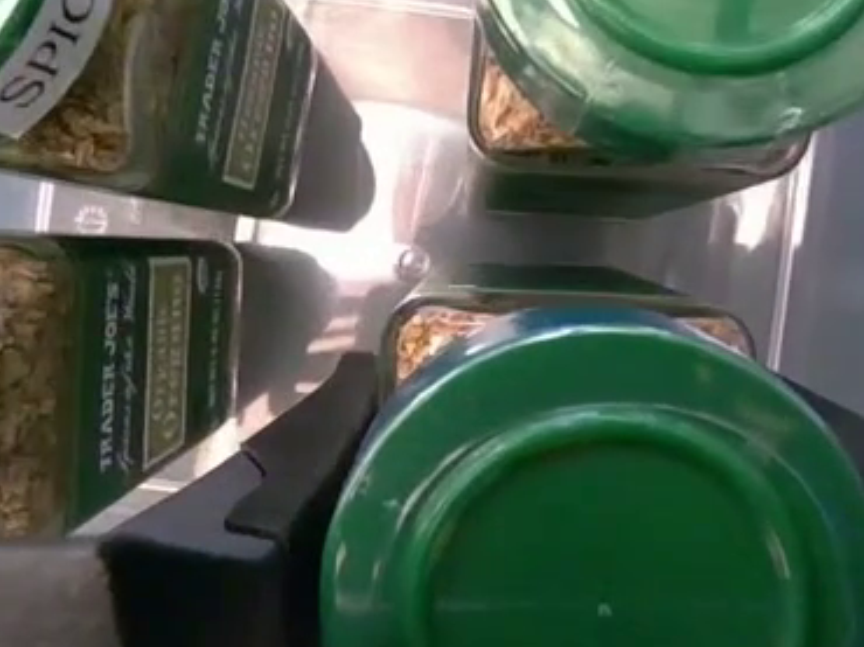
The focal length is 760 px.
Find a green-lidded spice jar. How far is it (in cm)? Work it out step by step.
Pixel: (603, 501)
Endpoints: (349, 483), (862, 483)
Size in pixels = 862 - 349 = 513 px
Real size ≈ 4.1 cm
Distance from the camera = focal length · real size / size in pixels = 760 · 4.1 / 513 = 6.1 cm
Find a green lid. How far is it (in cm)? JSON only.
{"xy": [421, 533], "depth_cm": 5.9}
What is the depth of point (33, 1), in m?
0.066
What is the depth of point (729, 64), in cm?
6.4
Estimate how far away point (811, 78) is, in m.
0.065
